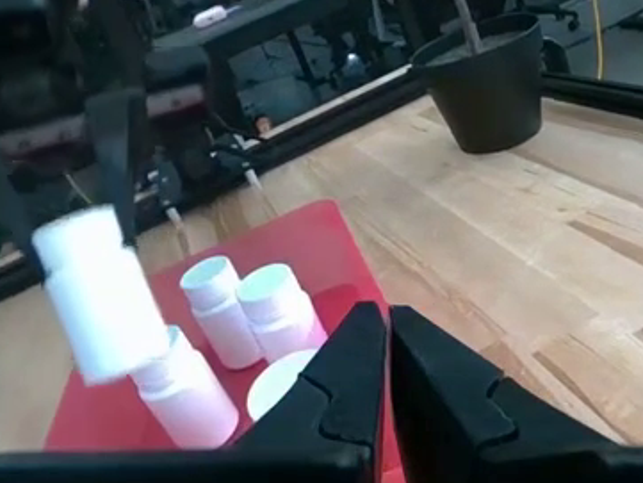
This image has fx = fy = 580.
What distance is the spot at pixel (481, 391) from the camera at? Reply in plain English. Somewhere near 2.7 in.
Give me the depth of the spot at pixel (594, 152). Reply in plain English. The depth is 18.4 in.
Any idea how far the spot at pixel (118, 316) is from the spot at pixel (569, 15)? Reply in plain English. Looks like 157.8 in.
